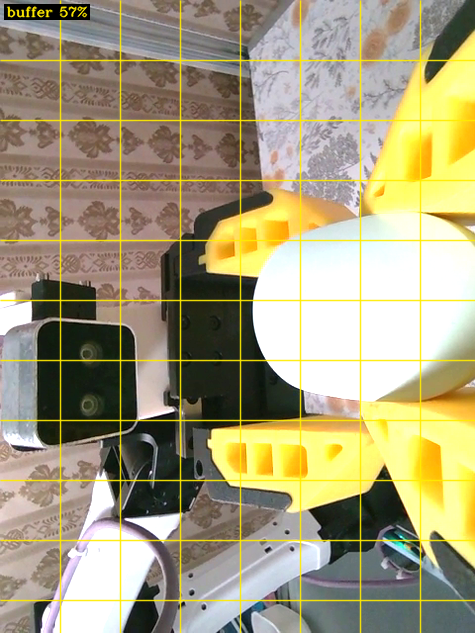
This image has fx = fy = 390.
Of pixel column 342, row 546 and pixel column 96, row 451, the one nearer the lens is pixel column 342, row 546.
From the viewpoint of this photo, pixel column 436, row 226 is 7.1 cm away.
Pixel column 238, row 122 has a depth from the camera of 79.2 cm.
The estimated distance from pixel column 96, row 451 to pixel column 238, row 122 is 68.9 cm.
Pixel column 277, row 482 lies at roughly 12.4 cm from the camera.
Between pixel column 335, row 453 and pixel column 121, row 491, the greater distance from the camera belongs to pixel column 121, row 491.
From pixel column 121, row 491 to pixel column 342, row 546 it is 31.7 cm.
